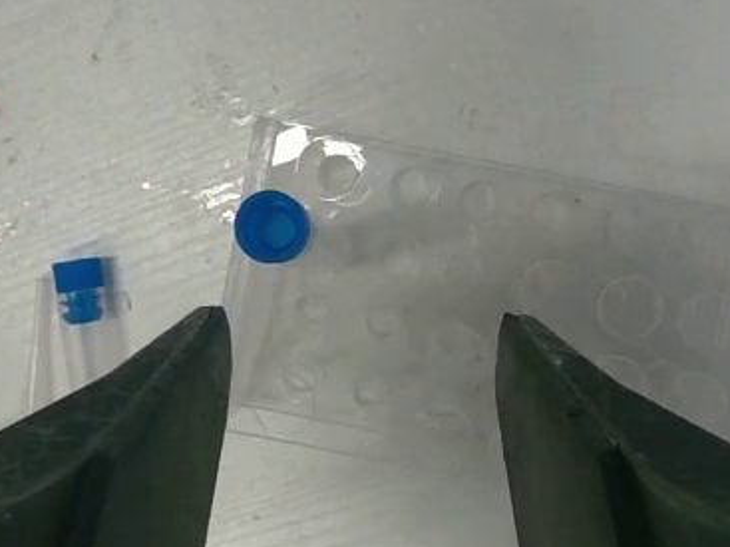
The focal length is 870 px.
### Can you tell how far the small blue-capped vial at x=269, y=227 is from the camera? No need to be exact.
roughly 15 centimetres

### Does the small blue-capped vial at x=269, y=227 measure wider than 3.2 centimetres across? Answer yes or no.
no

